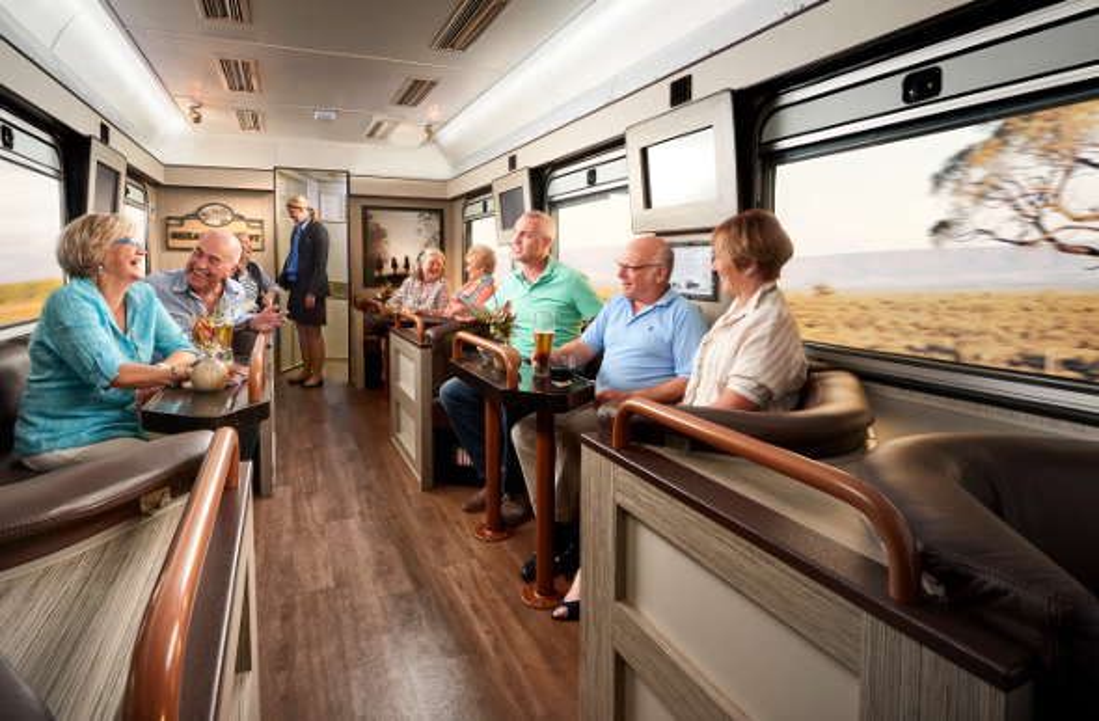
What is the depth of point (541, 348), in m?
2.741
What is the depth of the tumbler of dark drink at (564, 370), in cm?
261.7
